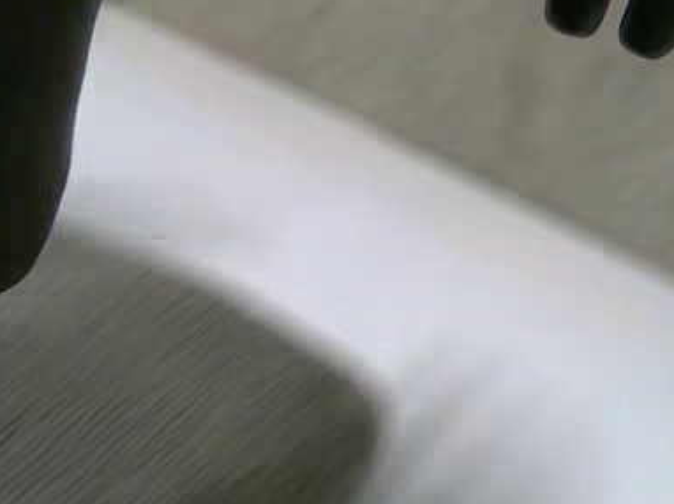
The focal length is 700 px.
From the camera's point of view, which is nearer: pixel (563, 192) or pixel (355, 319)?
A: pixel (563, 192)
B: pixel (355, 319)
Answer: B
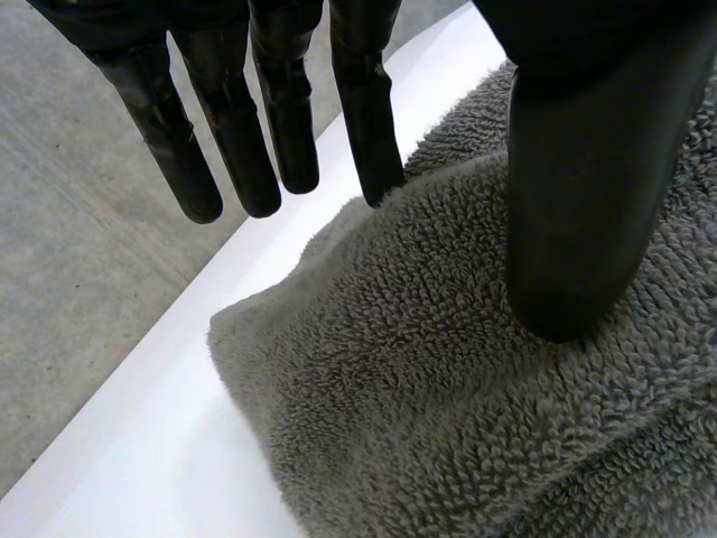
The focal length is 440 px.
From the camera's point of view, which is nearer: pixel (178, 389) or pixel (244, 240)?
A: pixel (244, 240)
B: pixel (178, 389)
Answer: B
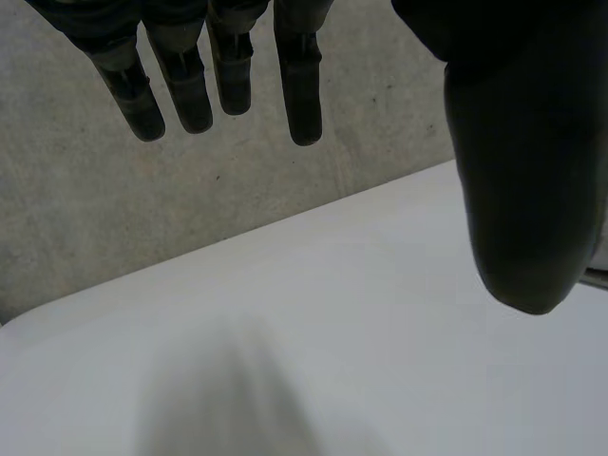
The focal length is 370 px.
From the camera's point of view, which is nearer: pixel (277, 295) or pixel (421, 407)?
A: pixel (277, 295)
B: pixel (421, 407)
Answer: B
